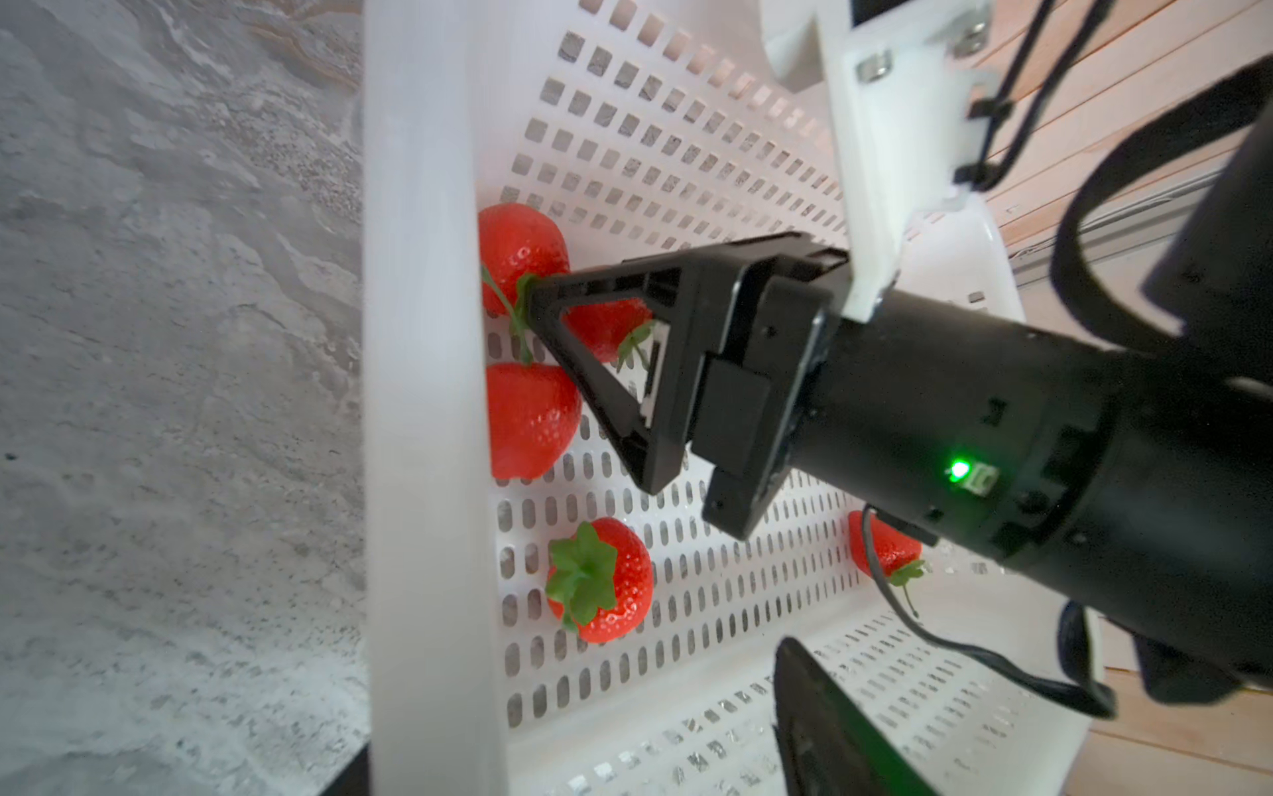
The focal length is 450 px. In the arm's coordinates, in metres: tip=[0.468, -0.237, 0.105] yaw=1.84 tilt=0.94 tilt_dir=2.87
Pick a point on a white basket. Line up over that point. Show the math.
White basket: at (572, 708)
Going straight down, the gripper lands at: (487, 614)
Error right in the image ≈ 0.027 m
Error up in the image ≈ -0.028 m
Image right, in the arm's axes = (cos(yaw), sin(yaw)) = (cos(1.84), sin(1.84)) = (-0.266, 0.964)
Image up, in the arm's axes = (-sin(yaw), cos(yaw)) = (-0.964, -0.266)
Move = error right * image right + error up * image up = 0.027 * (-0.266, 0.964) + (-0.028) * (-0.964, -0.266) = (0.020, 0.033) m
Target = tip + move = (0.468, -0.237) + (0.020, 0.033) = (0.488, -0.204) m
Distance to move = sqrt(0.020^2 + 0.033^2) = 0.039 m
Lined up before the move (within 0.02 m)? 0.039 >= 0.02, so no
